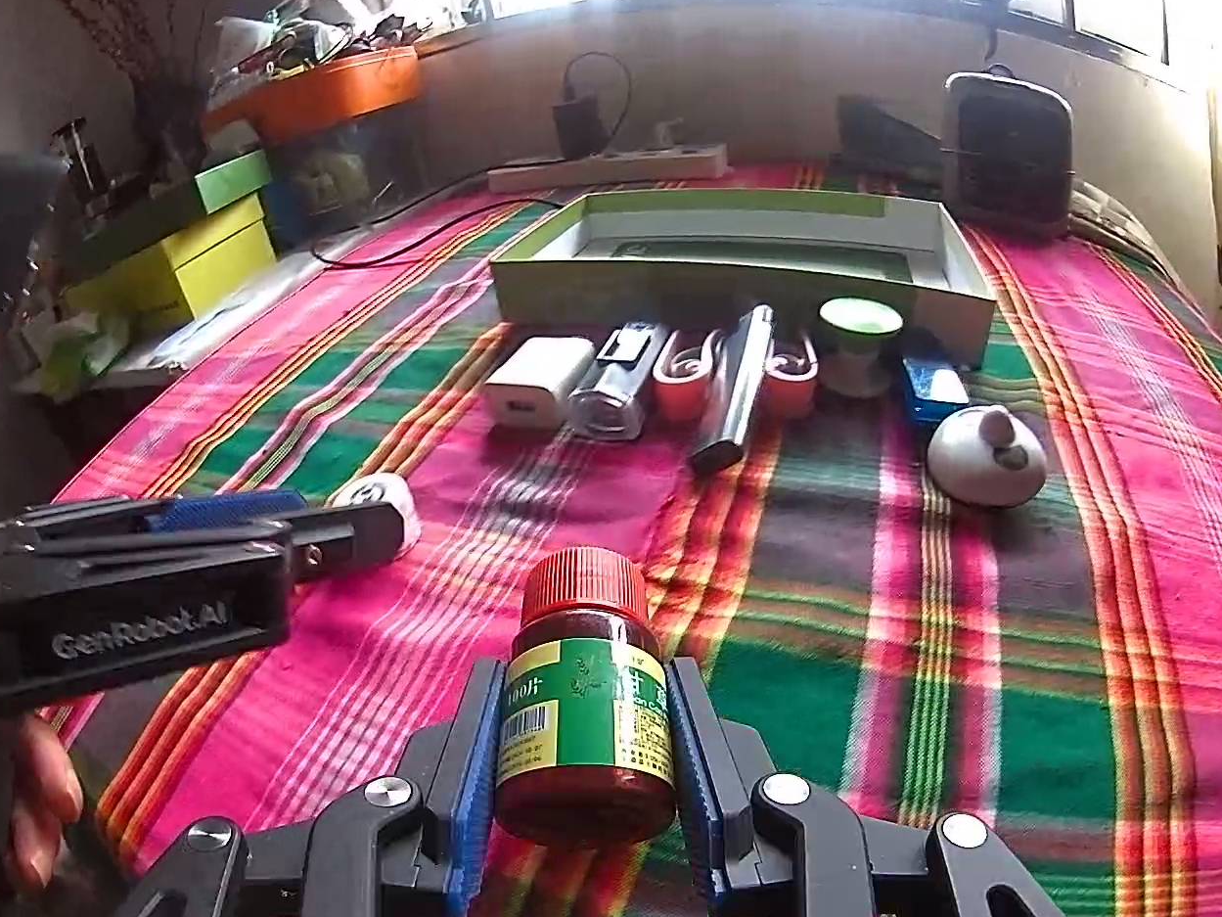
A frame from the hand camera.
> Tell me the distance from the viewpoint to the orange tray. I need it in cm.
51 cm.
> How wide does the brown pill bottle measure (cm)?
3 cm.
> The brown pill bottle is how far from the camera (cm)?
9 cm.
